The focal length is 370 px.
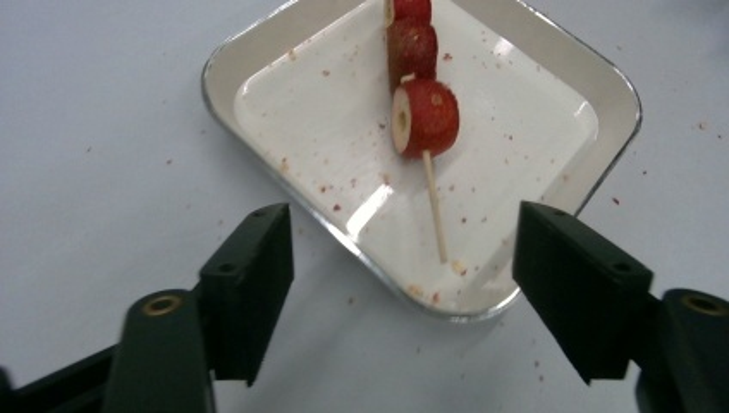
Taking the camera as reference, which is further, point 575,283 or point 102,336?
point 102,336

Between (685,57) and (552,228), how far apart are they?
8.08 inches

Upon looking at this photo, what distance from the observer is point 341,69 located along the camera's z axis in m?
0.17

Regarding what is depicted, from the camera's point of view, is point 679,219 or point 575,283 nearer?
point 575,283

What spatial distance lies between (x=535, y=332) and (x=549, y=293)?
2.57 inches

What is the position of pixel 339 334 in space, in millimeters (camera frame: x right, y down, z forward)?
(-9, 45, 132)

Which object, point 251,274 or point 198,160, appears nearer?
point 251,274

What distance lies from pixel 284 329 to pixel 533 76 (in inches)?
6.53

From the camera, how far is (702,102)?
0.20 meters

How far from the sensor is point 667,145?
182 mm

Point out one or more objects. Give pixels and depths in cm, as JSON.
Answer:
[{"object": "white square tray", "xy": [258, 52], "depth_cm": 16.5}, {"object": "thin wooden stick", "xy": [435, 207], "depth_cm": 14.8}]

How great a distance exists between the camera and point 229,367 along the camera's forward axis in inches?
2.76

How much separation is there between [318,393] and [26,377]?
92mm

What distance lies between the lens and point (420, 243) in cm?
14.5

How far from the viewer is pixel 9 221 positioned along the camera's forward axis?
13.6 centimetres

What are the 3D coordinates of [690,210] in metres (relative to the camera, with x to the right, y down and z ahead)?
(0.148, 0.002, 0.168)

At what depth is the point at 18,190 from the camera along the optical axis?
0.14 metres

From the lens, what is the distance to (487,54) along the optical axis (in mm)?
188
